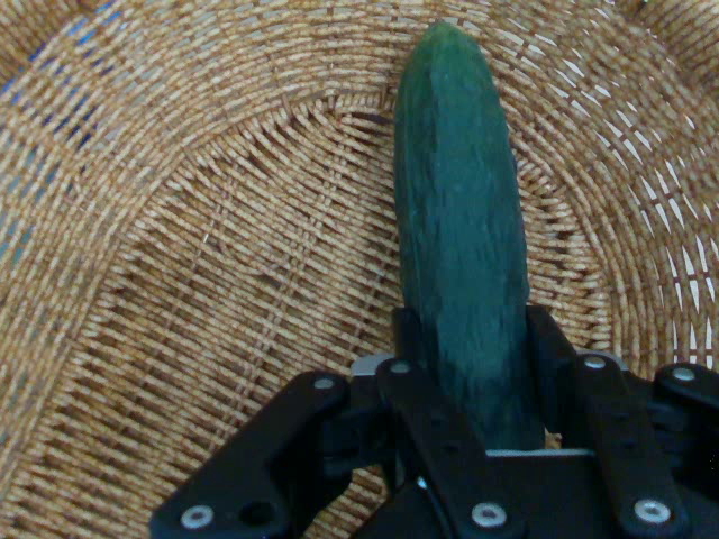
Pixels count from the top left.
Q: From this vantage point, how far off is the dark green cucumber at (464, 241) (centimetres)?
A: 18.1 centimetres from the camera.
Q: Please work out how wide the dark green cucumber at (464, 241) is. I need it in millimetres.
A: Looks like 35 millimetres.
